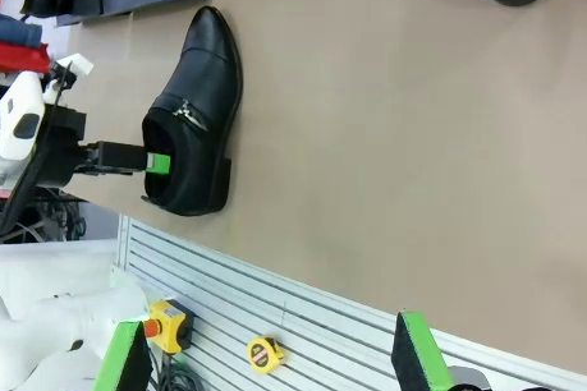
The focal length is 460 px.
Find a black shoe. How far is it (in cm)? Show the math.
Position in the image: (188, 122)
Edges: (152, 105), (234, 116)
Size in the image = √((234 − 152)² + (116 − 105)²) = 83 px
True size ≈ 10.0 cm
Distance from the camera = focal length × true size / size in the image = 460 × 10.0 / 83 = 55.4 cm
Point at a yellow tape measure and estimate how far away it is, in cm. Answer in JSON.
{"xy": [265, 354], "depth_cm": 70.7}
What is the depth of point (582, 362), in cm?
30.2
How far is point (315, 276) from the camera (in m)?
0.497
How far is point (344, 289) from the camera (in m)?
0.471
